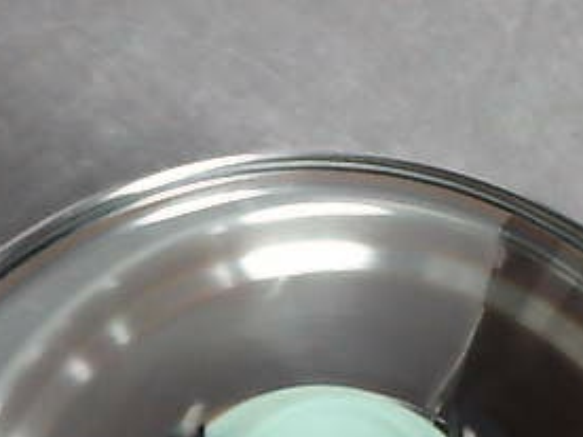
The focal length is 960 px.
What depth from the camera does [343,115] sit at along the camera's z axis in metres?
0.397

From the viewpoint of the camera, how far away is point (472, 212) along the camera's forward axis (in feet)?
0.577

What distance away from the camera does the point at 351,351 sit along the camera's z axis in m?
0.180

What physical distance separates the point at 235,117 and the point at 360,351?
8.87 inches

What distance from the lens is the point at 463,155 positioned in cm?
39.1

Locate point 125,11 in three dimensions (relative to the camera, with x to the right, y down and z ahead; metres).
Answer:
(-0.071, -0.089, 0.414)

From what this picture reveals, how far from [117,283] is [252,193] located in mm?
30

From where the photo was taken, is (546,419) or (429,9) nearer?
(546,419)

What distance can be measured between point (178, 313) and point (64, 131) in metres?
0.222

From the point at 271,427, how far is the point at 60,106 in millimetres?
304

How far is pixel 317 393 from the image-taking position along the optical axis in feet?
0.359

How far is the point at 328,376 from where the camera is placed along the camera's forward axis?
18.0 centimetres

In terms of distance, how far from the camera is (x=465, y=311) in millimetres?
176

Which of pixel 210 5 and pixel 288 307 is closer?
pixel 288 307

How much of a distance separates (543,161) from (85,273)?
0.263 m

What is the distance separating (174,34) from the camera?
0.410 meters

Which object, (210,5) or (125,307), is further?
(210,5)

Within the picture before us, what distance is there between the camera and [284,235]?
0.592ft

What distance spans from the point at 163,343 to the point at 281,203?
34 mm

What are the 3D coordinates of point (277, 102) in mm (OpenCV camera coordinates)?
(-6, -48, 397)

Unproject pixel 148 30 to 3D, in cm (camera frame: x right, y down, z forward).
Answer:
(-6.0, -8.0, 41.0)
